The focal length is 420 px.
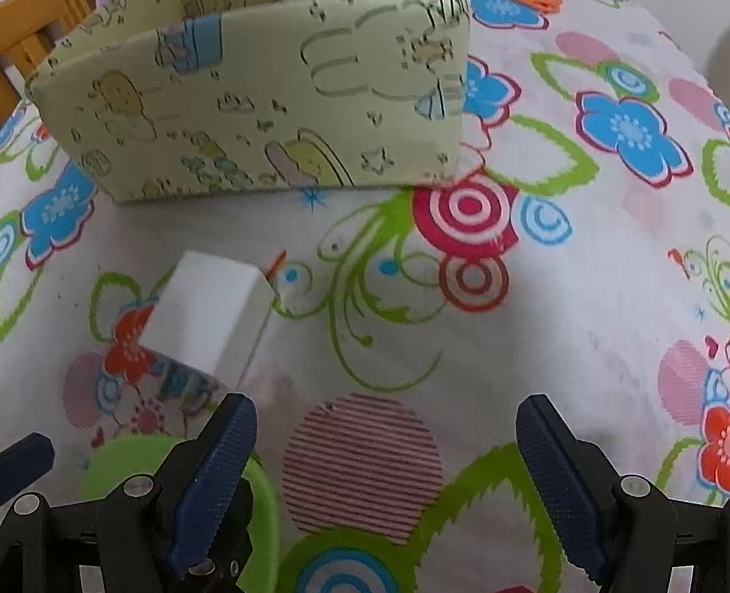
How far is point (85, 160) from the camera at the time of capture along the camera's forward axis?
0.573 ft

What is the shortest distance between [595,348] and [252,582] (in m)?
0.16

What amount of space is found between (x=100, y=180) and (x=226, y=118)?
9.6 cm

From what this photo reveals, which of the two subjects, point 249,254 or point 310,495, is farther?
point 249,254

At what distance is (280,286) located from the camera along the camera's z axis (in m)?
0.18

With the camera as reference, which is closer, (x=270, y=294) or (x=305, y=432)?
(x=305, y=432)

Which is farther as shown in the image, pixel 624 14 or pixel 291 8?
pixel 624 14

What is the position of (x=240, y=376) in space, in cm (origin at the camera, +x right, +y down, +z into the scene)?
(-5.0, 3.2, 16.2)

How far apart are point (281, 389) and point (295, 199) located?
0.307ft

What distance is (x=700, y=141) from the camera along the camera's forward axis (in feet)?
0.66

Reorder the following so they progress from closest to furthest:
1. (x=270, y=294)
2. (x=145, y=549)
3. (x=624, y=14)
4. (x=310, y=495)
(x=145, y=549) < (x=310, y=495) < (x=270, y=294) < (x=624, y=14)

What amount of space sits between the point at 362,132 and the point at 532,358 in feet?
0.37

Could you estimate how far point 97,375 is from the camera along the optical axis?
17.0 cm

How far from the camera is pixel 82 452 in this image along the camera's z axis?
15.4 centimetres

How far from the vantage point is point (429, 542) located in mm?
129

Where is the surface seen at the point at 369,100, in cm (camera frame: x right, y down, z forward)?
(0.1, -7.2, 14.4)

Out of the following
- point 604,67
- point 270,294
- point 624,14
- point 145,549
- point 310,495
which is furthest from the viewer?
point 624,14

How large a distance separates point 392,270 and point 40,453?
0.592 feet

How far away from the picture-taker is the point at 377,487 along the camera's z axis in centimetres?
14.0

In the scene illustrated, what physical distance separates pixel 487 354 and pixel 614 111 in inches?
7.37

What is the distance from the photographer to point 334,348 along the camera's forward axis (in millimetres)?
166

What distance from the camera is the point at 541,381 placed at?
0.15 meters

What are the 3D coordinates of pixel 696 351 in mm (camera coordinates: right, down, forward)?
(147, 25, 144)
